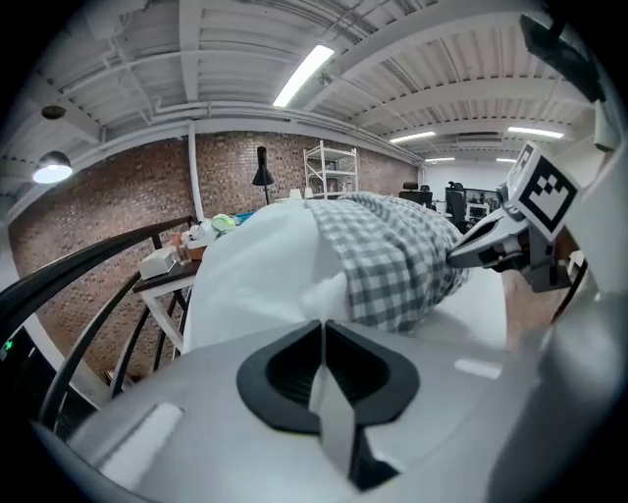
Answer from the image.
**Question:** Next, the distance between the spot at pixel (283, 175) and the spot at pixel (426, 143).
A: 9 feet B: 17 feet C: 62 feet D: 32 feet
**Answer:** B

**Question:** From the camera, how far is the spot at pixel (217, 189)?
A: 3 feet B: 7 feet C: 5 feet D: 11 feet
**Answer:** B

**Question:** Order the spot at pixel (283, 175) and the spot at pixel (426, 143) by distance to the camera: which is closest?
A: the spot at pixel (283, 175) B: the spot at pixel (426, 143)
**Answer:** A

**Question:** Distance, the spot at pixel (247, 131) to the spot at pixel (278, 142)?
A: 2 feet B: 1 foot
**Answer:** A

